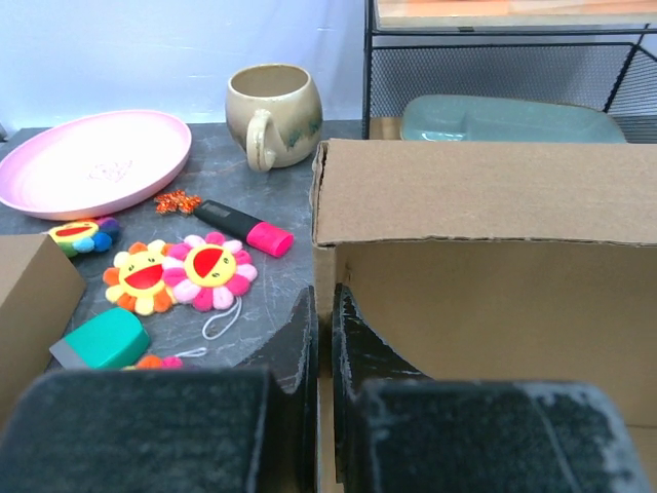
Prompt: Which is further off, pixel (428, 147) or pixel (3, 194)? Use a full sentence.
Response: Comparing how far pixel (428, 147) and pixel (3, 194) are from the camera, the farther is pixel (3, 194).

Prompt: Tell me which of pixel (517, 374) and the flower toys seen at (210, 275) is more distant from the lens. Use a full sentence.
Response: Ranking pixel (517, 374) and the flower toys seen at (210, 275) by depth, the farther comes out as the flower toys seen at (210, 275).

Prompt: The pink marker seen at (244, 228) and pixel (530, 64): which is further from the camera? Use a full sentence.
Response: Of the pink marker seen at (244, 228) and pixel (530, 64), the one with the larger depth is pixel (530, 64).

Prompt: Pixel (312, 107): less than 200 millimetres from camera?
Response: no

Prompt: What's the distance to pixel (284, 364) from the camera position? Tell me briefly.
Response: The z-distance from the camera to pixel (284, 364) is 81 millimetres.

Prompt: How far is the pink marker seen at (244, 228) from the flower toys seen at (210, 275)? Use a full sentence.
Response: Taking depth into account, the pink marker seen at (244, 228) and the flower toys seen at (210, 275) are 60 millimetres apart.

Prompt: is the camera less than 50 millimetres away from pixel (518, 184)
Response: no

